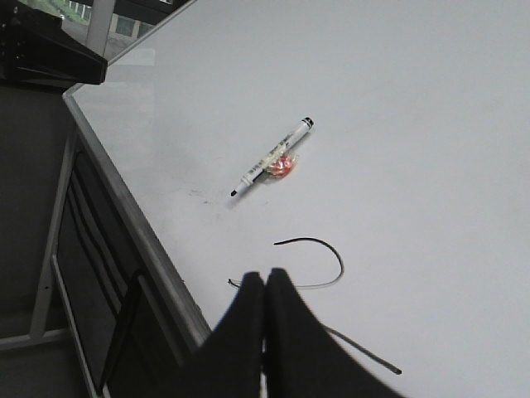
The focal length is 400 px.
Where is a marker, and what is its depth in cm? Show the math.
Position in the image: (293, 137)
Edge pixels: (231, 195), (311, 120)
Size in the image = sqrt((311 - 231)**2 + (195 - 120)**2) = 110 px
True size ~ 13.5 cm
Depth = focal length * true size / size in the image = 400 * 13.5 / 110 = 49.1 cm
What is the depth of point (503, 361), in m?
0.30
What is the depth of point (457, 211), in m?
0.38
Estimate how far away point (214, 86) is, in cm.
63.4
